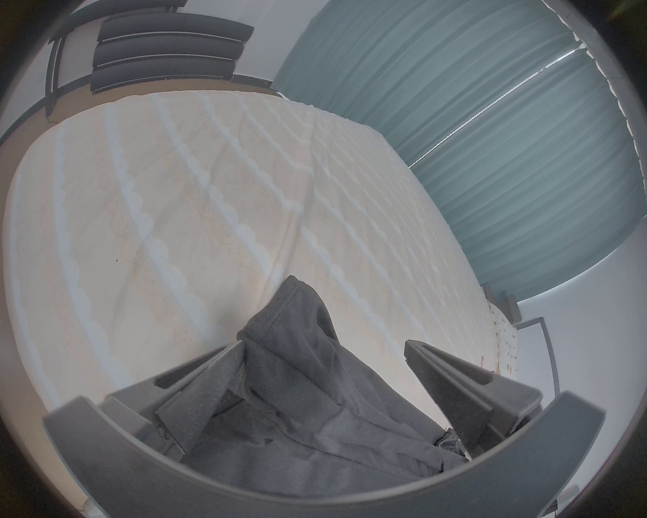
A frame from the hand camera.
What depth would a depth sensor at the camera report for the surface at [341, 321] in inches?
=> Approximately 7.6 inches.
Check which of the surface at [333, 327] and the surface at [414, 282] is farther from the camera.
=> The surface at [414, 282].
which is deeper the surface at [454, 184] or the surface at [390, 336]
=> The surface at [454, 184].
